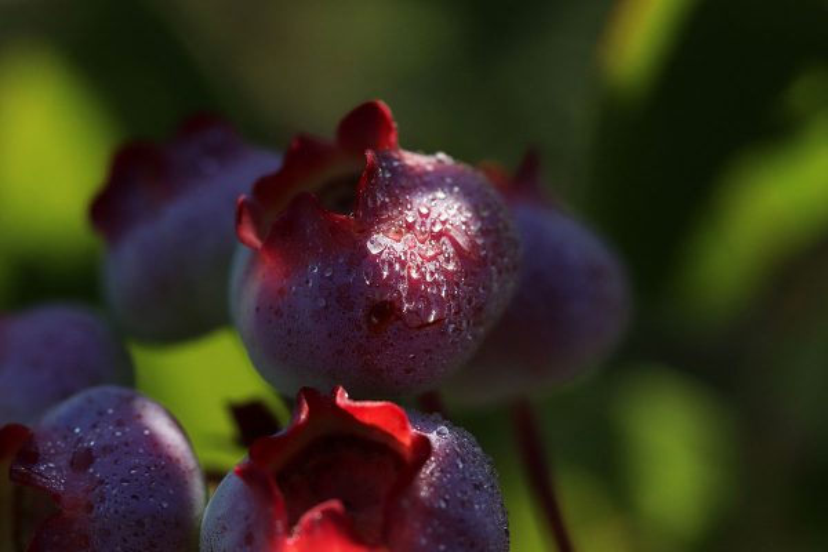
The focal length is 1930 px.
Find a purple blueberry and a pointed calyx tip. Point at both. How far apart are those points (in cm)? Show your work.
Purple blueberry: at (370, 262), depth ≈ 7.8 cm
Pointed calyx tip: at (367, 129), depth ≈ 8.4 cm
Offset across the image ≈ 0.6 cm
Depth offset = 8.4 − 7.8 = 0.6 cm
Straight-line distance = √(offset across the image² + depth offset²) = √(0.6² + 0.6²) = 0.8 cm
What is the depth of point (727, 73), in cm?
11.6
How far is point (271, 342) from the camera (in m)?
0.080
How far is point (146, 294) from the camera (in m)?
0.095
